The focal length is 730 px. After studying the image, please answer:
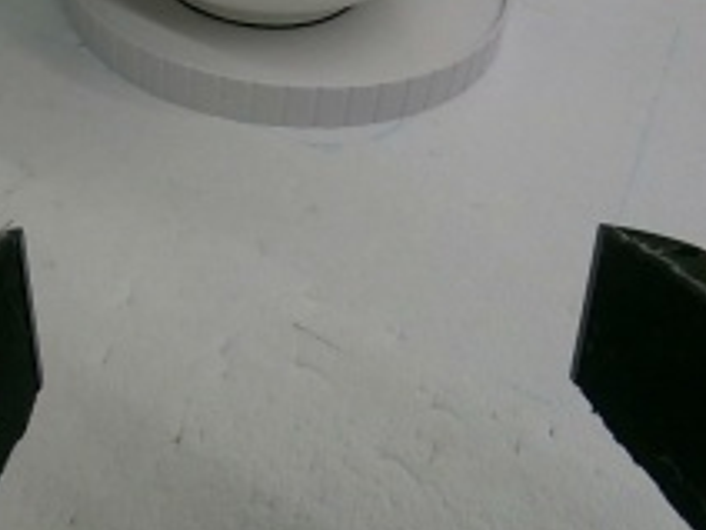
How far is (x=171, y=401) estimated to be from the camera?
0.160 meters

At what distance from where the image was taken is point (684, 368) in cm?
9.4

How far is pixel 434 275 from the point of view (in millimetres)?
201

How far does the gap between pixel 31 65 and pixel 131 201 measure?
7.4cm

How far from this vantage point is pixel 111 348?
0.166 m

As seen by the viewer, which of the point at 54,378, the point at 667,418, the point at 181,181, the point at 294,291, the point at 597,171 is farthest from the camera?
the point at 597,171

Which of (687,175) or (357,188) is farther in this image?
(687,175)

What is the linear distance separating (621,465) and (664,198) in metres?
0.100

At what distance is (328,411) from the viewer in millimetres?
166

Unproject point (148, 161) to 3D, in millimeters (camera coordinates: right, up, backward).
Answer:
(-61, 31, -212)

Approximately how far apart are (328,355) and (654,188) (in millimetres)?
126

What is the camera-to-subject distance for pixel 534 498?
6.36 inches

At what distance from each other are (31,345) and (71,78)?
15.6 cm

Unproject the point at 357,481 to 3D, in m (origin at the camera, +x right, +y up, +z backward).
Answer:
(0.001, -0.047, -0.156)

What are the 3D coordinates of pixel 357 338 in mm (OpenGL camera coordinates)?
(1, -18, -182)

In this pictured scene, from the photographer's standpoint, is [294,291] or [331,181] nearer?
[294,291]

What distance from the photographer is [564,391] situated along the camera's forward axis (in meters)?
0.182

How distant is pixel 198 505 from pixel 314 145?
122mm

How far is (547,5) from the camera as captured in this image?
1.021ft

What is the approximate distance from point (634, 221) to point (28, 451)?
0.594 ft

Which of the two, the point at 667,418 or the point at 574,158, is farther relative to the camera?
the point at 574,158

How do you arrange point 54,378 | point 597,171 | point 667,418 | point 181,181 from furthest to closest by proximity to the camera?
point 597,171
point 181,181
point 54,378
point 667,418

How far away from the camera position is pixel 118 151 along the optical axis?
0.212 metres
